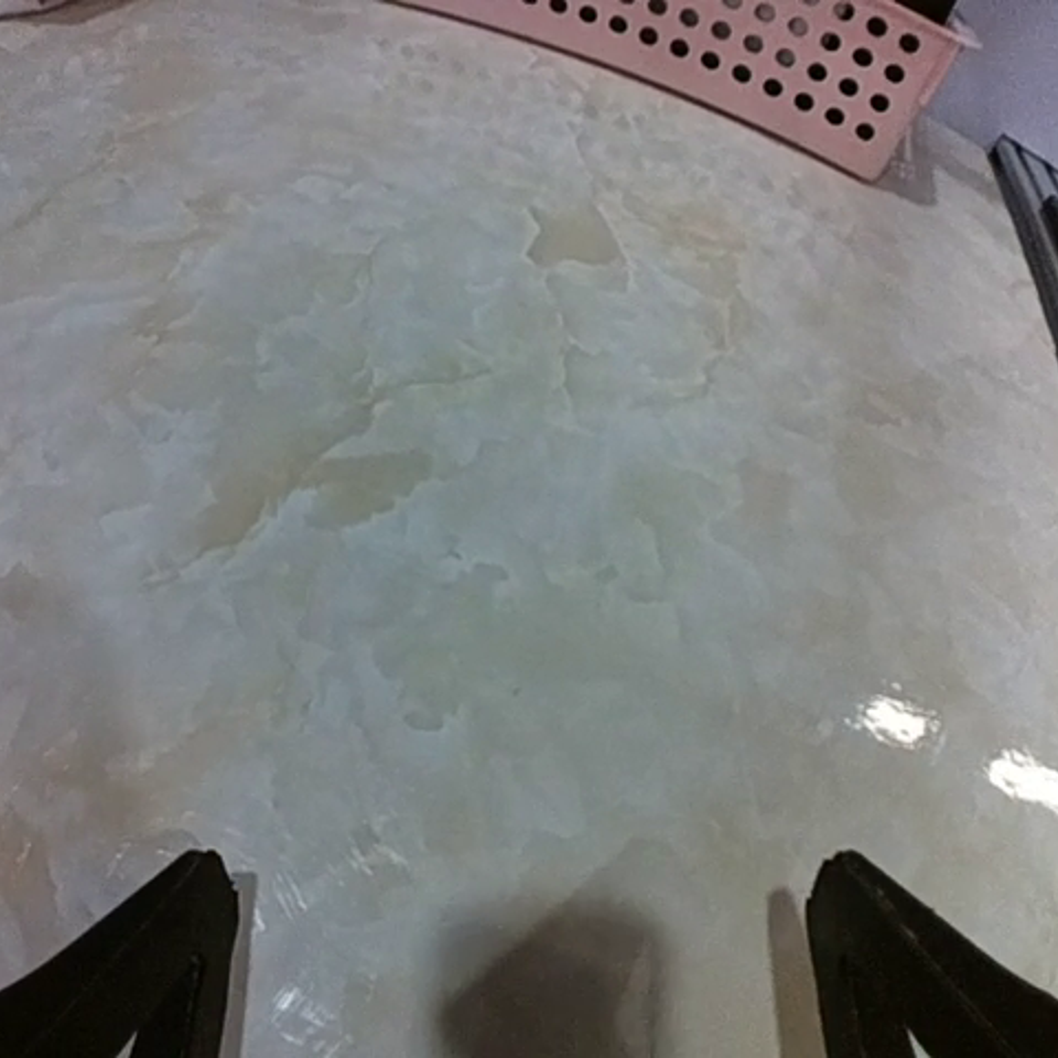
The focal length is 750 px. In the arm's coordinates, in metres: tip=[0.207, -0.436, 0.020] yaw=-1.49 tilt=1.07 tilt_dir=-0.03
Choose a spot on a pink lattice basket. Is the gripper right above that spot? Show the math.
Pink lattice basket: at (825, 76)
Where the gripper would land: (498, 918)
Offset right in the picture ≈ 0.124 m
Offset up in the picture ≈ 0.293 m
Picture right, in the arm's axes = (cos(yaw), sin(yaw)) = (cos(-1.49), sin(-1.49)) = (0.081, -0.997)
Picture up, in the arm's axes = (-sin(yaw), cos(yaw)) = (0.997, 0.081)
Move = offset right · picture right + offset up · picture up = 0.124 · (0.081, -0.997) + 0.293 · (0.997, 0.081) = (0.302, -0.100) m
Goal = tip + move = (0.207, -0.436) + (0.302, -0.100) = (0.509, -0.536) m
Length of the move = √(0.302² + (-0.100)²) = 0.318 m
Lined up (within 0.02 m)? 0.318 ≥ 0.02, so no
